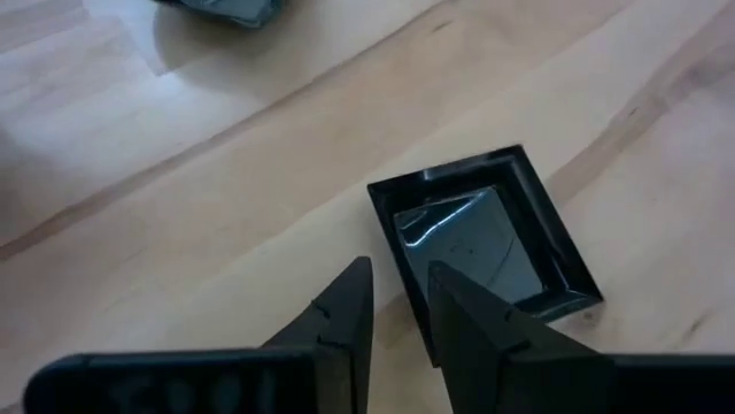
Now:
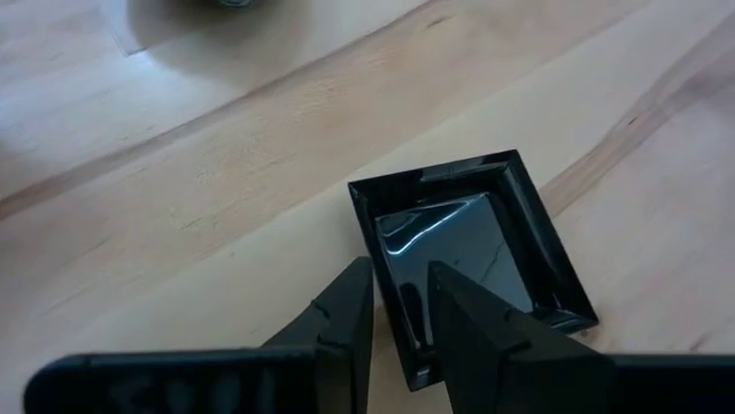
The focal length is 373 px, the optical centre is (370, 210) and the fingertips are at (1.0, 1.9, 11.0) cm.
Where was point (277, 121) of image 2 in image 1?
[296, 130]
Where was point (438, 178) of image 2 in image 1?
[448, 175]
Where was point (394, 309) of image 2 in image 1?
[415, 297]
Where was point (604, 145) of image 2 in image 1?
[606, 136]
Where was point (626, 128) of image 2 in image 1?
[627, 119]
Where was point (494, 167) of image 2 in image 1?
[501, 161]
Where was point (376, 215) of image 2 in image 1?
[394, 211]
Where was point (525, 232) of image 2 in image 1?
[532, 222]
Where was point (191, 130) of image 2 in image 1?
[218, 143]
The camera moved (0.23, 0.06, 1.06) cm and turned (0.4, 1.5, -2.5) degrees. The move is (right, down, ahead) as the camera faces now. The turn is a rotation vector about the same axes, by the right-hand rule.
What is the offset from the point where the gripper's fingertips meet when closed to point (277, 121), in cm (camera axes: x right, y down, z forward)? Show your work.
Match in image 1: (296, 130)
Lens distortion: small
With the camera's turn undone = (296, 130) rotated by (-0.4, -1.5, 2.5) degrees = (289, 129)
Shift in x = 289 − 277 = 12 px
Pixels from centre = 289 − 370 = -81 px
Depth = (focal length × move right − pixels from centre × move ahead) / shift = (373 × 0.23 − (-81) × 1.06) / 12 = (85.79 − (-85.86)) / 12 = 171.65 / 12 = 14.3 cm
Right of the camera = (x − centre x) × depth / focal length = (277 − 370) × 14.3 / 373 = -3.6 cm
Down from the camera = (y − centre y) × depth / focal length = (121 − 210) × 14.3 / 373 = -3.4 cm
Offset = (right, down, depth) − fingertips = (-3.6, -3.4, 14.3) − (1.0, 1.9, 11.0) = (-4.6, -5.3, 3.3) cm
Would the fingertips close on that exact spot? no
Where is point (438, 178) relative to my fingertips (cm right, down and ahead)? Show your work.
Match in image 1: (448, 175)
Lens distortion: small
With the camera's turn undone = (448, 175) rotated by (-0.4, -1.5, 2.5) degrees = (439, 181)
Shift in y = 181 − 178 = 3 px, too small to triangulate
Estimated depth ≈ 12.3 cm
Right of the camera = (x − centre x) × depth / focal length = (438 − 370) × 12.3 / 373 = 2.2 cm
Down from the camera = (y − centre y) × depth / focal length = (178 − 210) × 12.3 / 373 = -1.1 cm
Offset = (right, down, depth) − fingertips = (2.2, -1.1, 12.3) − (1.0, 1.9, 11.0) = (1.2, -3.0, 1.3) cm
Would the fingertips close on that exact spot? no
